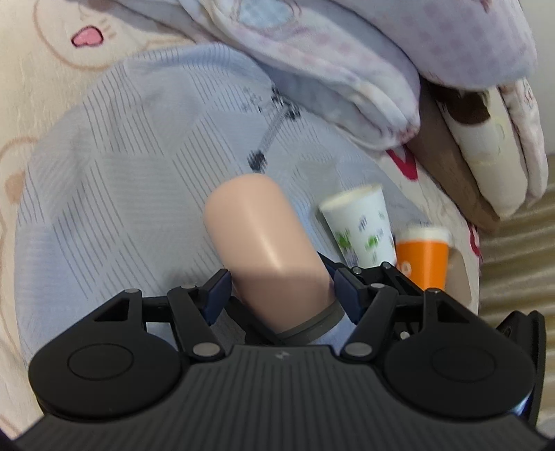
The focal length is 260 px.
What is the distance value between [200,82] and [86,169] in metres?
0.134

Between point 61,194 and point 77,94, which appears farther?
point 77,94

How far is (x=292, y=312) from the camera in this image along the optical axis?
0.442ft

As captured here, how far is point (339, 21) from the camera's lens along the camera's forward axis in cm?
21.8

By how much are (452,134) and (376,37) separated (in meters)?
0.329

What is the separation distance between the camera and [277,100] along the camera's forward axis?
0.865ft

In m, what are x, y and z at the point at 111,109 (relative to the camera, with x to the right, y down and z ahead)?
(-0.135, -0.083, 0.162)

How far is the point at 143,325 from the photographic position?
0.070 m

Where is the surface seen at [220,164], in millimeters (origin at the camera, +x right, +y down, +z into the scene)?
(-51, -42, 213)

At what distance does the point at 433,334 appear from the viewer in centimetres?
6.1

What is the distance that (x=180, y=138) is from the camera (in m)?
0.196

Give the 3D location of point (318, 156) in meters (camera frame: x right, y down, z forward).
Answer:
(0.042, -0.063, 0.279)

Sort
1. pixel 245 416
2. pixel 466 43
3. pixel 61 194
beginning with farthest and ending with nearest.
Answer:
pixel 466 43 → pixel 61 194 → pixel 245 416

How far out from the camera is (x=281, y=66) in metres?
0.253

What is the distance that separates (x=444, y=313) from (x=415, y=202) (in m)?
0.440

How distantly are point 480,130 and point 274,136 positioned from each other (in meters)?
0.413

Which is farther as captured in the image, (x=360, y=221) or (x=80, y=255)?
(x=360, y=221)

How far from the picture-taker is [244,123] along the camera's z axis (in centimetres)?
23.8

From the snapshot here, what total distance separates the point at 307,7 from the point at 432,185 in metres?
0.503

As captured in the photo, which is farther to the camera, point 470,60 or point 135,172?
point 470,60

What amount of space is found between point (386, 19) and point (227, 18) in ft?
0.540

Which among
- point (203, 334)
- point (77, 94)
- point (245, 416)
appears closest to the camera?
point (245, 416)

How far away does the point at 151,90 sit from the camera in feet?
0.613
